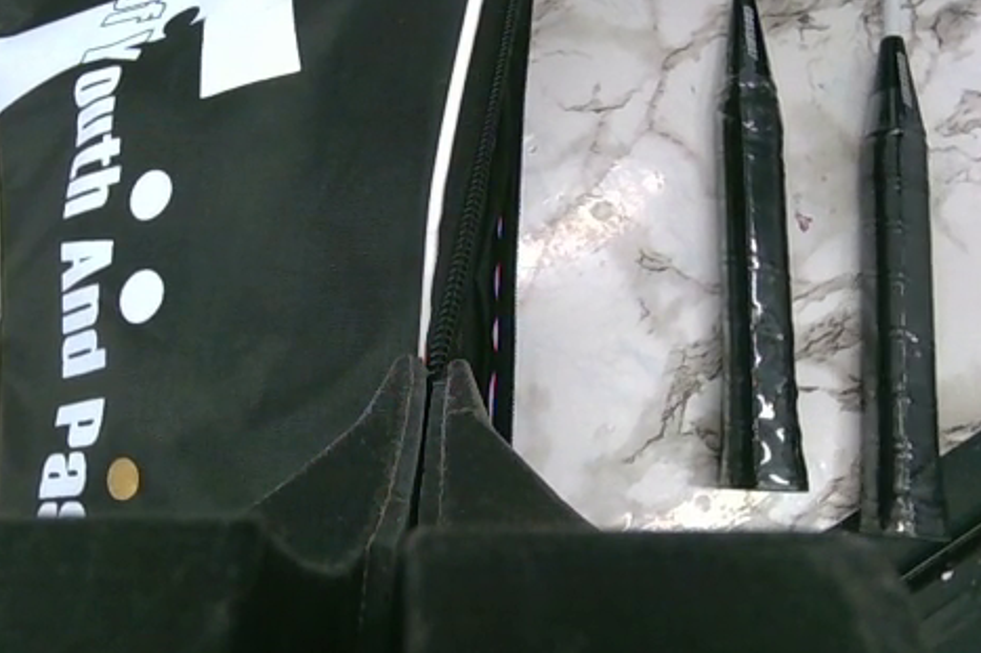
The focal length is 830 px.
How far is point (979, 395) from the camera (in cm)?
33.3
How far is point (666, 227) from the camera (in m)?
0.337
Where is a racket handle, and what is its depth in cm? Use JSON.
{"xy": [761, 416], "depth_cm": 29.8}
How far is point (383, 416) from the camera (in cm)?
11.3
